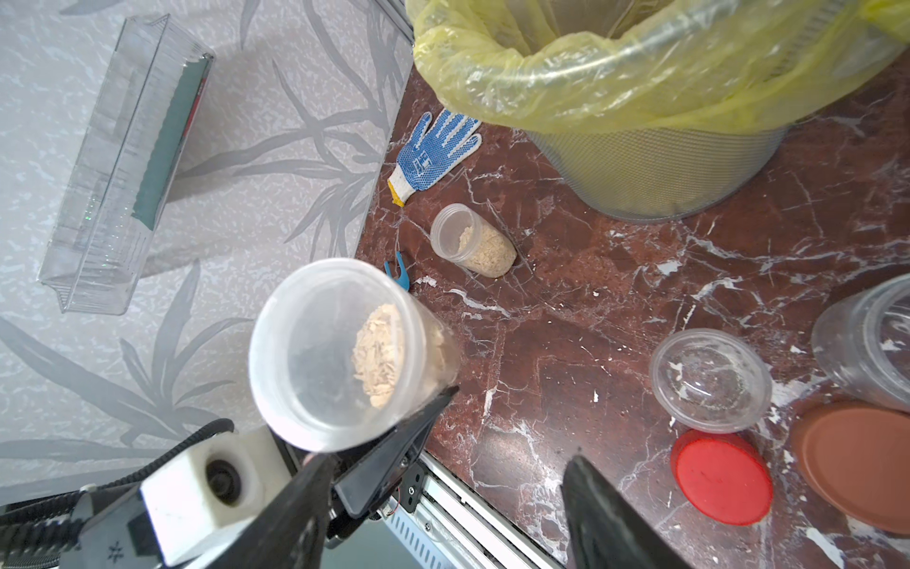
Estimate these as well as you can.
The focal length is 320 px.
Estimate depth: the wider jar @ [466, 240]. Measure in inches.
I'd estimate 15.4 inches.
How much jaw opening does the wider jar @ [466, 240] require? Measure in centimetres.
About 5.9 centimetres across.
